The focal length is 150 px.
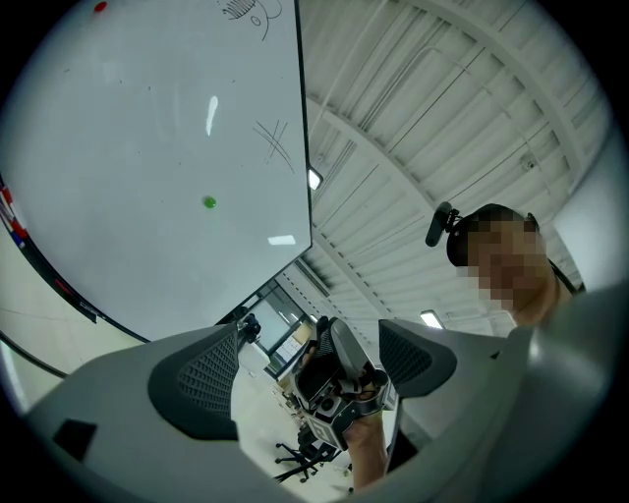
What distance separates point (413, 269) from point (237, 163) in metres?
2.286

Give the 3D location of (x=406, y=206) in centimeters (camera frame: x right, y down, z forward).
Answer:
(105.1, -51.2, 149.1)

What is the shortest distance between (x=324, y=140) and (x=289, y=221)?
5.367 feet

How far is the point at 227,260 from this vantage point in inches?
19.68

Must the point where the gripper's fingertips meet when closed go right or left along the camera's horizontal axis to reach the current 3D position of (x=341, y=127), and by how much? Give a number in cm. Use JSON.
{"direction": "right", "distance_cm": 27.7}

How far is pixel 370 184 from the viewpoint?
1.631m

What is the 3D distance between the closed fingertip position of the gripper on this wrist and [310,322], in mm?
5512

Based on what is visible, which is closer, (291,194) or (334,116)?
(291,194)

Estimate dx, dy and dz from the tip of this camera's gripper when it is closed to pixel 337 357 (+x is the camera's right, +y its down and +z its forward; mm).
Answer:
(24, 91, 66)

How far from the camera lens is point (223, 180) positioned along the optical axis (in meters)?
0.366

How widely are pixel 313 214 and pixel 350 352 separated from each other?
2608mm

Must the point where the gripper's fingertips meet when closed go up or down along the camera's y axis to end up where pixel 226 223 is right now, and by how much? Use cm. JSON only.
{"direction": "up", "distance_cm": 14.5}

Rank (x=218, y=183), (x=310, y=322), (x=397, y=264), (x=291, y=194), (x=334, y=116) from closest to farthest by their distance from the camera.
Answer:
(x=218, y=183) < (x=291, y=194) < (x=334, y=116) < (x=397, y=264) < (x=310, y=322)

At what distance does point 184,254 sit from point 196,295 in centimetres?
17.2

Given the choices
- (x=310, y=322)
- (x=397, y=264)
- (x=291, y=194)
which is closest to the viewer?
(x=291, y=194)

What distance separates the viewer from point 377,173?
4.884 ft

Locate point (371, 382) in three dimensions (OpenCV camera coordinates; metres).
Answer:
(0.085, 0.194, 0.167)

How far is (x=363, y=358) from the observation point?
173mm

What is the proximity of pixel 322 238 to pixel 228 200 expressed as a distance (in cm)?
250.5

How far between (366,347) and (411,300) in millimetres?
2925

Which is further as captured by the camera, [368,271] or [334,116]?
[368,271]

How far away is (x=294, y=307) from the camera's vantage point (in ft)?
16.295

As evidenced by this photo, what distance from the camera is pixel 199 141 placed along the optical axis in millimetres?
263

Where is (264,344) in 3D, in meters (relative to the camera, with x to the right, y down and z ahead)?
(-1.655, 3.131, 4.376)

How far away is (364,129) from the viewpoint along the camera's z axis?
4.200 feet

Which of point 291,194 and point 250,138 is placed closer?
point 250,138

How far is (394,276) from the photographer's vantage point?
2187 mm
